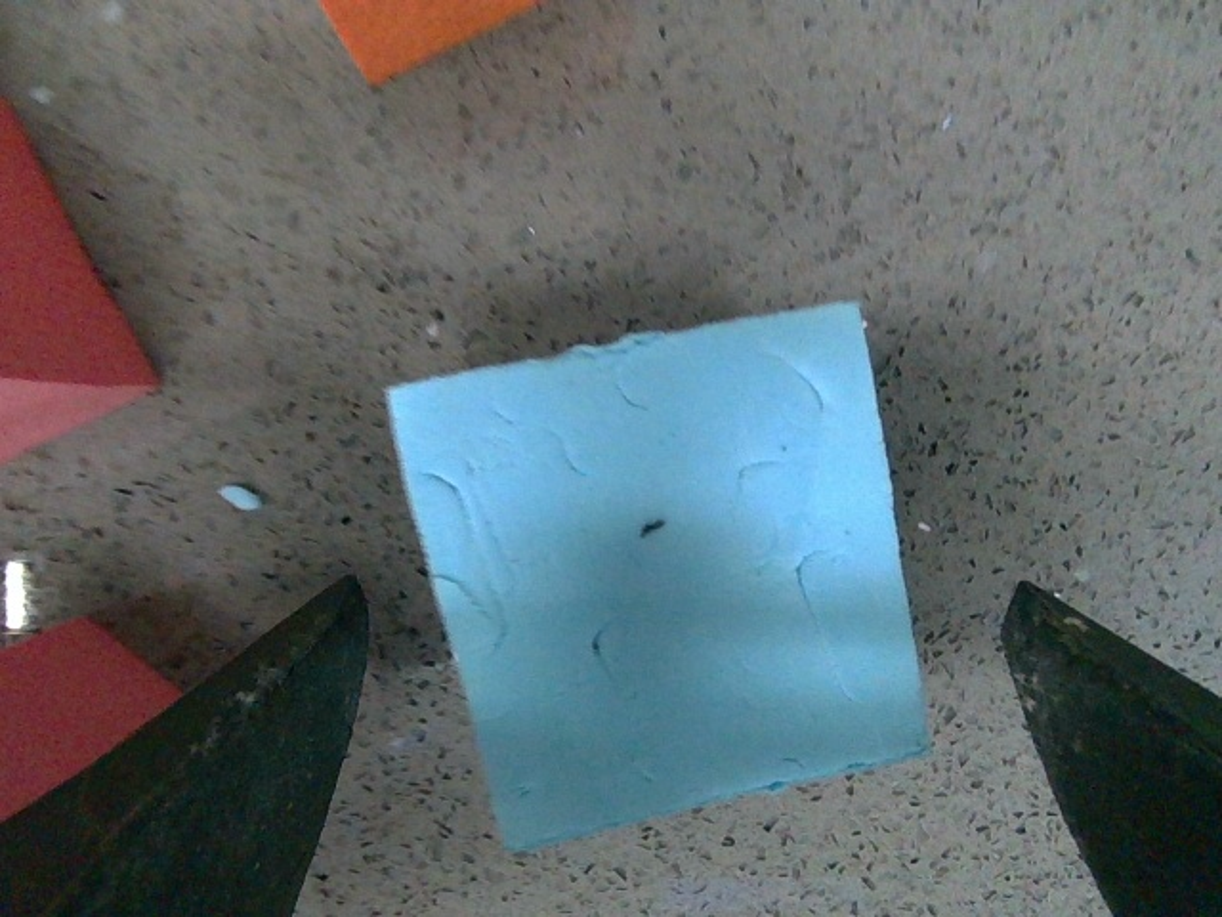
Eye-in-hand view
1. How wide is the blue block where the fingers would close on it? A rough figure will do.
56 millimetres.
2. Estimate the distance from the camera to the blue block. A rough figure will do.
92 millimetres.
